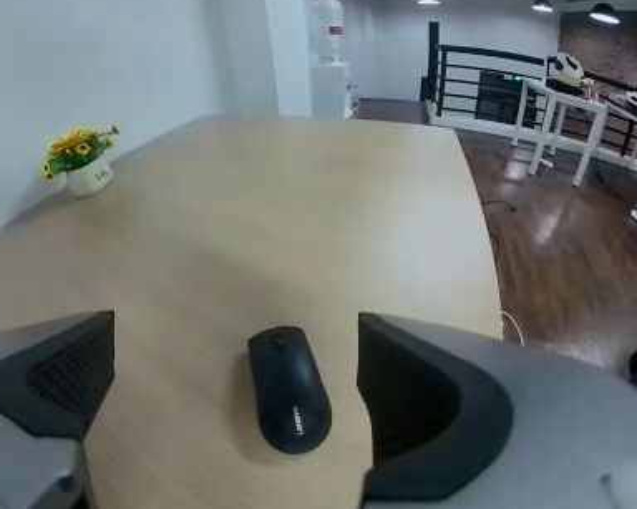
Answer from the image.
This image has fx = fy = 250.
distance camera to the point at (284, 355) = 21.4 centimeters
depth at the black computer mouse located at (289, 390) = 19.2 centimeters
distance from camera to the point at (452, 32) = 364.6 centimeters
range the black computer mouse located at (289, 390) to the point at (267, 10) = 128.0 centimeters
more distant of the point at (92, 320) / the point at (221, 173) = the point at (221, 173)
